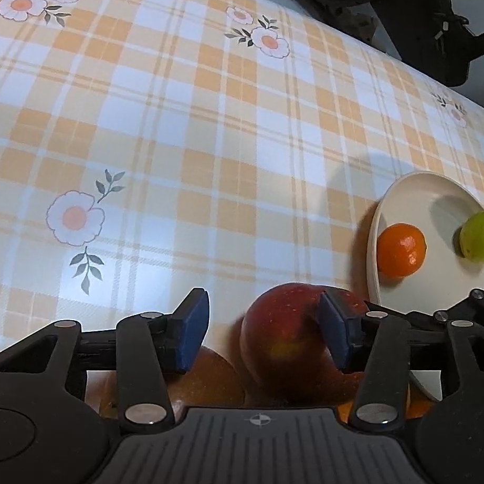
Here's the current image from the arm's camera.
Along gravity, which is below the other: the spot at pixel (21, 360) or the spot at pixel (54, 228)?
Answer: the spot at pixel (54, 228)
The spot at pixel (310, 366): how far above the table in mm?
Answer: about 58 mm
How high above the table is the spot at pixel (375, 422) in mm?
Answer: about 139 mm
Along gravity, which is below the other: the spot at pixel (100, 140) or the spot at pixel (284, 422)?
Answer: the spot at pixel (100, 140)
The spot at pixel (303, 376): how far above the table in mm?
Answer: about 54 mm
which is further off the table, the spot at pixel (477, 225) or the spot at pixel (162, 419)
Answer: the spot at pixel (162, 419)
